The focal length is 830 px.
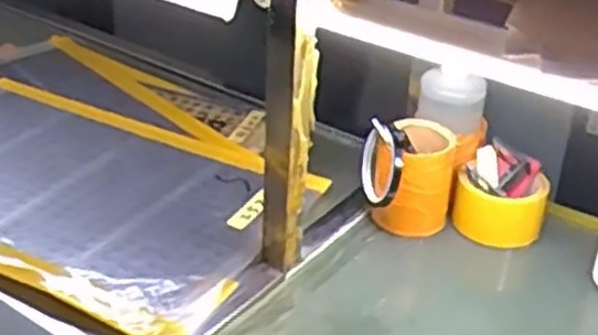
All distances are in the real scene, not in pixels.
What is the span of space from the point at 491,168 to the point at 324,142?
21.1cm

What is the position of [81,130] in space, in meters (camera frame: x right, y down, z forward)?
(-0.259, -0.044, 0.981)

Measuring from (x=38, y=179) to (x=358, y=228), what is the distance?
34.4cm

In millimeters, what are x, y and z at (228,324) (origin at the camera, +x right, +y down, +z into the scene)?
(-62, 140, 740)

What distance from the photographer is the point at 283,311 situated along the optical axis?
77.3 cm

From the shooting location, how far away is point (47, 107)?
1002 mm

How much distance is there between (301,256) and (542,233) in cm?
26.4

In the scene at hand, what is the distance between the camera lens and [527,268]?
0.88 meters

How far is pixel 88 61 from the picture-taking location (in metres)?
1.08

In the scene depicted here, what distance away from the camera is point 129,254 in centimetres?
78.4

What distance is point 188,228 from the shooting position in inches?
33.23

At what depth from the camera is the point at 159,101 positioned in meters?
1.02

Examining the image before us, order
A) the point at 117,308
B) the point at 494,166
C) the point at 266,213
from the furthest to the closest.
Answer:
the point at 494,166 → the point at 266,213 → the point at 117,308

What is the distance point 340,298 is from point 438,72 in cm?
26.8

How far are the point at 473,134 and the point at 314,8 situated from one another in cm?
26.9

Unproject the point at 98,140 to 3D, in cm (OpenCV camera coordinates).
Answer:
(-23.4, -3.2, 96.4)

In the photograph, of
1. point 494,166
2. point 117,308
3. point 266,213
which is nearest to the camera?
point 117,308

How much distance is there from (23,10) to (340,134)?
579 millimetres

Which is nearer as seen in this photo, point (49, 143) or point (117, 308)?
point (117, 308)

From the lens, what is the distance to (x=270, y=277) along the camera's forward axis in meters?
0.79

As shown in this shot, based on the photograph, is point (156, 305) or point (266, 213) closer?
point (156, 305)

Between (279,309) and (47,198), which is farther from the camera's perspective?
(47,198)

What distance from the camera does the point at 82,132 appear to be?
977 millimetres
